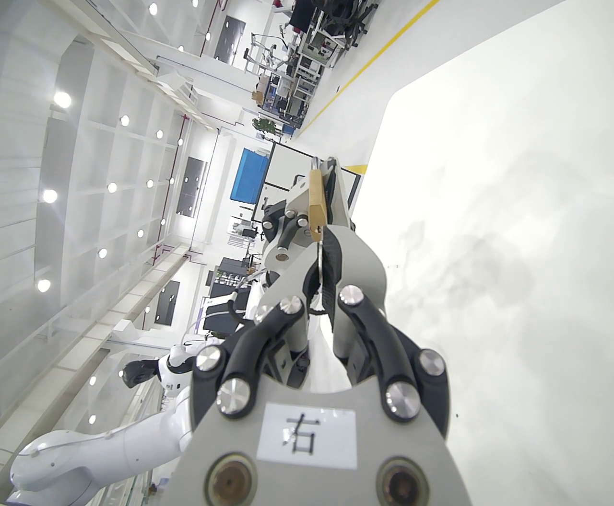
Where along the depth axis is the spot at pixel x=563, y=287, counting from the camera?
About 0.173 metres from the camera.

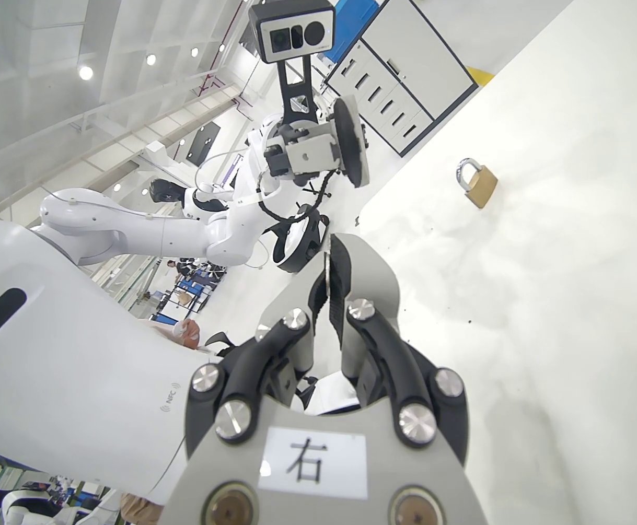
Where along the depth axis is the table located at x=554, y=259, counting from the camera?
About 0.221 metres from the camera.

